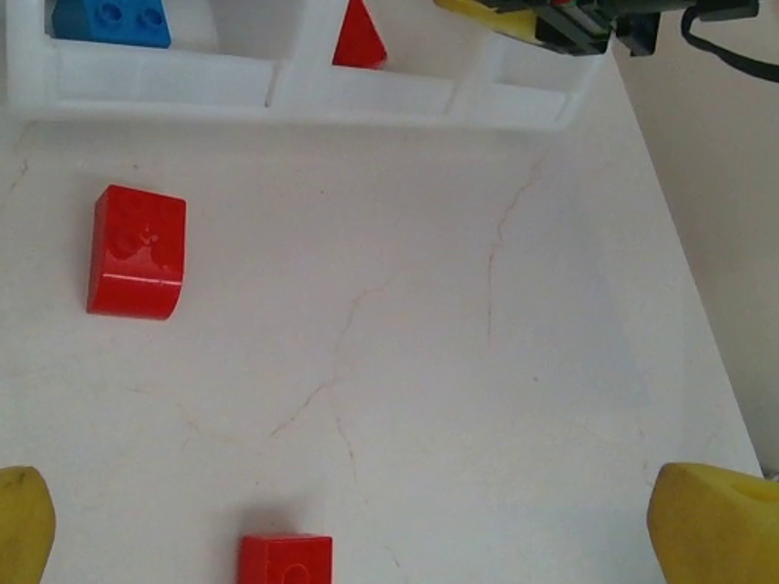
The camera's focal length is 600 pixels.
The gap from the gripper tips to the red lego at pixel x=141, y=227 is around 6.6 inches.
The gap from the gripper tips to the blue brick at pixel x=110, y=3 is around 8.1 inches.
